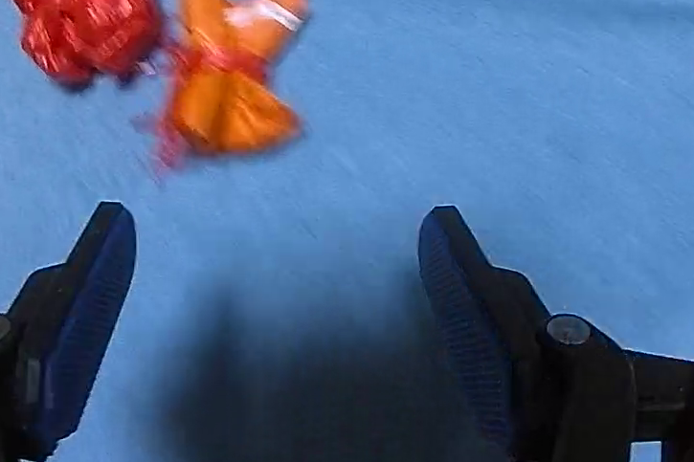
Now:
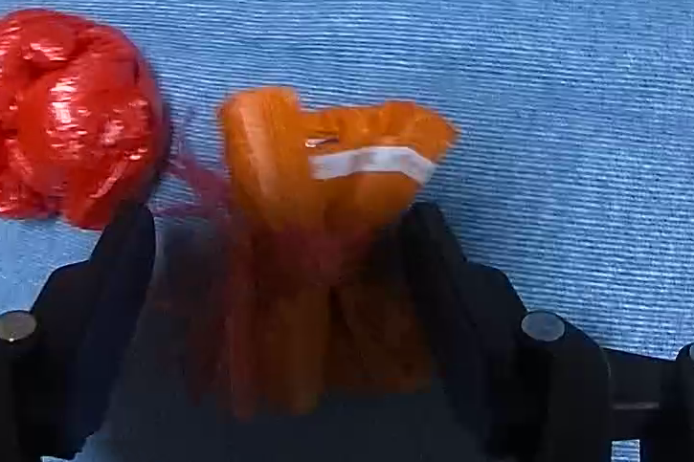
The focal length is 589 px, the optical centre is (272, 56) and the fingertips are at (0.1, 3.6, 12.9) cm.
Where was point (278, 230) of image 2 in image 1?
[202, 45]
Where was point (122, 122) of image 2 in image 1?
[133, 5]
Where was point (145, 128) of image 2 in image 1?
[145, 11]
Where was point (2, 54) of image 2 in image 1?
out of view
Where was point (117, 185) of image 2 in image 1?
[129, 42]
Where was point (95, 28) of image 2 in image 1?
out of view
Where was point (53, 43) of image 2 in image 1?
out of view
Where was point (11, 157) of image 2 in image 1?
[66, 32]
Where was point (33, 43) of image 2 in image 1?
out of view
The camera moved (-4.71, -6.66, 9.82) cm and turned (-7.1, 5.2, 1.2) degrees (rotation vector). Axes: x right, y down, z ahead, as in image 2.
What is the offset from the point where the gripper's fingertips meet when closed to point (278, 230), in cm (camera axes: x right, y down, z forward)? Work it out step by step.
Same point in image 1: (202, 45)
Lens distortion: small
With the camera's turn undone = (202, 45) rotated by (7.1, -5.2, -1.2) degrees = (145, -27)
Shift in y = -27 - 230 = -257 px
Pixels from centre = -27 - 56 = -83 px
Depth = (focal length · move down - pixels from centre · move ahead) / shift = (589 · (-6.66) - (-83) · 9.82) / (-257) = (-3922.74 - (-815.06)) / (-257) = -3107.68 / (-257) = 12.1 cm
Right of the camera = (x - centre x) · depth / focal length = (278 - 272) · 12.1 / 589 = 0.1 cm
Down from the camera = (y - centre y) · depth / focal length = (230 - 56) · 12.1 / 589 = 3.6 cm
From the fingertips = (right, down, depth) - fingertips = (0.1, 3.6, 12.1) - (0.1, 3.6, 12.9) = (0.0, 0.0, -0.8) cm
Would the fingertips close on that exact spot? yes
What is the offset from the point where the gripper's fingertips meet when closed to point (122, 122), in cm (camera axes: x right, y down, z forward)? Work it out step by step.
Same point in image 1: (133, 5)
Lens distortion: small
With the camera's turn undone = (133, 5) rotated by (7.1, -5.2, -1.2) degrees = (70, -68)
Shift in y = -68 - 122 = -190 px
Pixels from centre = -68 - 56 = -124 px
Depth = (focal length · move down - pixels from centre · move ahead) / shift = (589 · (-6.66) - (-124) · 9.82) / (-190) = (-3922.74 - (-1217.68)) / (-190) = -2705.06 / (-190) = 14.2 cm
Right of the camera = (x - centre x) · depth / focal length = (122 - 272) · 14.2 / 589 = -3.6 cm
Down from the camera = (y - centre y) · depth / focal length = (122 - 56) · 14.2 / 589 = 1.6 cm
From the fingertips = (right, down, depth) - fingertips = (-3.6, 1.6, 14.2) - (0.1, 3.6, 12.9) = (-3.7, -2.0, 1.3) cm
Would the fingertips close on that exact spot? no
